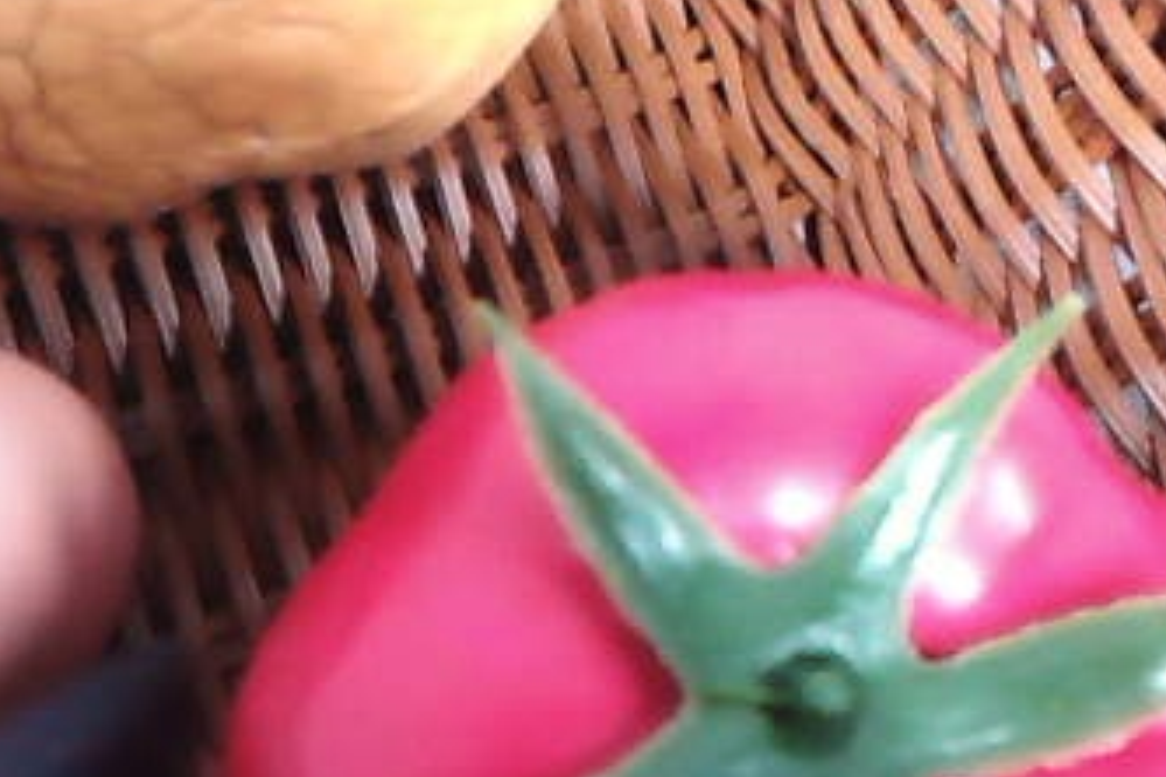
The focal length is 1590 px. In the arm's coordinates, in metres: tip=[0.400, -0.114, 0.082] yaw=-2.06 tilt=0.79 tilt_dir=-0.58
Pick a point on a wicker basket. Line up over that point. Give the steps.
Wicker basket: pixel (933, 12)
Where the gripper would land: (756, 673)
Gap right in the picture ≈ 0.020 m
Gap up in the picture ≈ 0.069 m
Picture right, in the arm's axes = (cos(yaw), sin(yaw)) = (cos(-2.06), sin(-2.06)) = (-0.470, -0.883)
Picture up, in the arm's axes = (-sin(yaw), cos(yaw)) = (0.883, -0.470)
Move = gap right * picture right + gap up * picture up = 0.020 * (-0.470, -0.883) + 0.069 * (0.883, -0.470) = (0.052, -0.050) m
Goal = tip + move = (0.400, -0.114) + (0.052, -0.050) = (0.452, -0.164) m
Distance to move = sqrt(0.052^2 + (-0.050)^2) = 0.072 m
Lined up to begin with (within 0.02 m)? 0.072 >= 0.02, so no
